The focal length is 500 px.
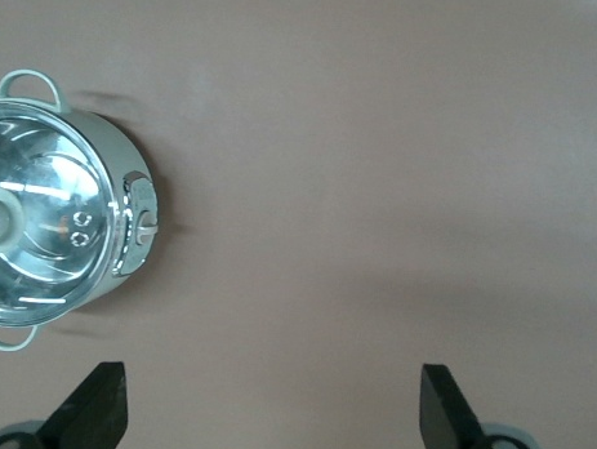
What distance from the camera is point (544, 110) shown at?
24.46 inches

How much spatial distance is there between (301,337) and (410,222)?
20.9 cm

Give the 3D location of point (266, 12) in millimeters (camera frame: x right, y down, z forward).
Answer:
(-41, -268, 620)

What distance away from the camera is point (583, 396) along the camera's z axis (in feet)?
2.182

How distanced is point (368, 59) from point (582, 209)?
0.336m

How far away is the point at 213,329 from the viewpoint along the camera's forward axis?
67.4 cm

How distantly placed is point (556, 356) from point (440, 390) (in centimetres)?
62.2

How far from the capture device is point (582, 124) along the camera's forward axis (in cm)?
62.2

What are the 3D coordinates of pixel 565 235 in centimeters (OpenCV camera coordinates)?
(34.5, 1.4, 64.0)

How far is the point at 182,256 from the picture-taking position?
26.11 inches

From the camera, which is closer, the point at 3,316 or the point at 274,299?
the point at 3,316

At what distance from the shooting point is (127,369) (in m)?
0.686

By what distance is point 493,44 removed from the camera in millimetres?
613

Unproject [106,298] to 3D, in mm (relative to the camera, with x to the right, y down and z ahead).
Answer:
(-257, 99, 675)

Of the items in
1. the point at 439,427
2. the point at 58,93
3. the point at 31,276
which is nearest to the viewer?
the point at 439,427

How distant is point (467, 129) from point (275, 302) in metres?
0.334

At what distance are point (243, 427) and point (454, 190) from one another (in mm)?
425

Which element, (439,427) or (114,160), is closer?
(439,427)

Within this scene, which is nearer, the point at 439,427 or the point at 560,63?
the point at 439,427

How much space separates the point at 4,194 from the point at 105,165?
0.325 ft

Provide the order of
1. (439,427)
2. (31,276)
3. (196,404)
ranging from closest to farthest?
(439,427), (31,276), (196,404)

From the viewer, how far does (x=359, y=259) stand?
2.147 ft

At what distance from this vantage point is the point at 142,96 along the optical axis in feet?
2.096
